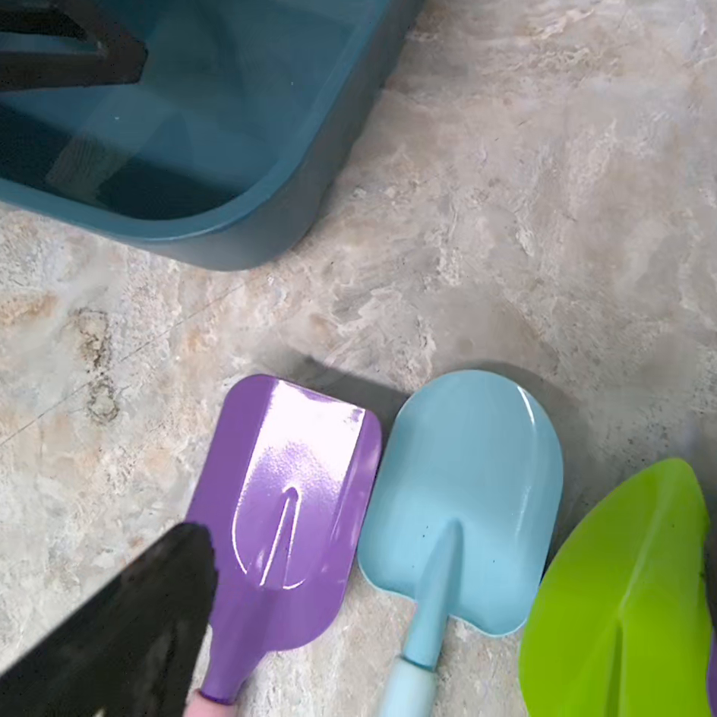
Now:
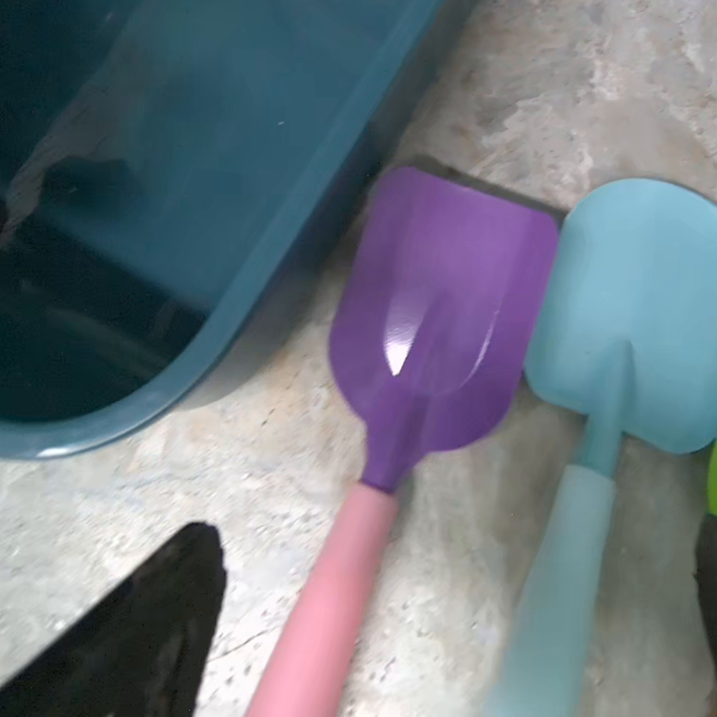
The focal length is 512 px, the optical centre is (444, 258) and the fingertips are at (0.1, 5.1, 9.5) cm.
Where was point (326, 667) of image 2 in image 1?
out of view
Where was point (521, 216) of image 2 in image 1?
[356, 417]
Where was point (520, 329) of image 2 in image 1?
[355, 526]
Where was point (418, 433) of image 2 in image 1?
[262, 631]
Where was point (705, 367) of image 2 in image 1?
[521, 548]
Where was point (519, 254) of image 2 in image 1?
[356, 456]
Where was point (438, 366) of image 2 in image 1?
[283, 562]
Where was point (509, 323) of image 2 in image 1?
[346, 521]
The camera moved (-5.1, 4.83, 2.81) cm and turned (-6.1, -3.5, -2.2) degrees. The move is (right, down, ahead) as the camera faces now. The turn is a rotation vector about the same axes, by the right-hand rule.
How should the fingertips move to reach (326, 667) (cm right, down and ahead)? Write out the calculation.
Same point in image 1: out of view, so can't triangulate
Estimated depth ≈ 14.6 cm
Right of the camera ≈ -3.4 cm
Down from the camera ≈ 10.9 cm
From the fingertips = (right, down, depth) - fingertips = (-3.4, 10.9, 14.6) - (0.1, 5.1, 9.5) = (-3.5, 5.8, 5.1) cm
Would closing now pinch that exact spot? no
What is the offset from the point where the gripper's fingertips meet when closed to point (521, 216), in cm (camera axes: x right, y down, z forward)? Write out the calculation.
Same point in image 1: (356, 417)
Lens distortion: small, but non-square pixels can throw off triangulation
Estimated depth ≈ 17.9 cm
Right of the camera = (x - centre x) × depth / focal length = (521 - 444) × 17.9 / 512 = 2.7 cm
Down from the camera = (y - centre y) × depth / focal length = (216 - 258) × 17.9 / 512 = -1.5 cm
From the fingertips = (right, down, depth) - fingertips = (2.7, -1.5, 17.9) - (0.1, 5.1, 9.5) = (2.6, -6.6, 8.4) cm
Would closing now pinch that exact spot? no
